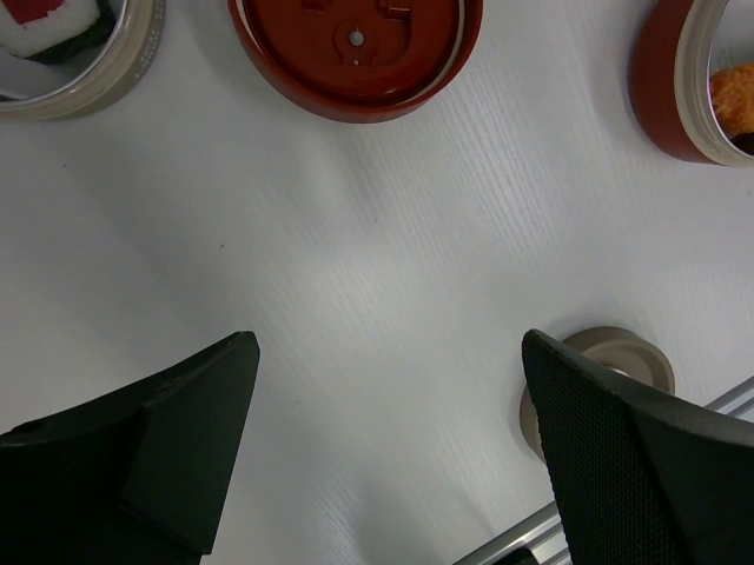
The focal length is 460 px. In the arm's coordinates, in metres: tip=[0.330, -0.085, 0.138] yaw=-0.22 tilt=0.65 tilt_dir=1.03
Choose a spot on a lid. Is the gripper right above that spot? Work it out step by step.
Lid: at (357, 52)
Going straight down, the gripper lands at: (339, 263)
Error right in the picture ≈ 0.009 m
Error up in the picture ≈ 0.107 m
Picture right, in the arm's axes = (cos(yaw), sin(yaw)) = (cos(-0.22), sin(-0.22)) = (0.976, -0.218)
Picture up, in the arm's axes = (-sin(yaw), cos(yaw)) = (0.218, 0.976)
Move = error right * picture right + error up * picture up = 0.009 * (0.976, -0.218) + 0.107 * (0.218, 0.976) = (0.032, 0.102) m
Goal = tip + move = (0.330, -0.085) + (0.032, 0.102) = (0.362, 0.017) m
Length of the move = sqrt(0.032^2 + 0.102^2) = 0.107 m
Lined up (within 0.02 m)? 0.107 >= 0.02, so no
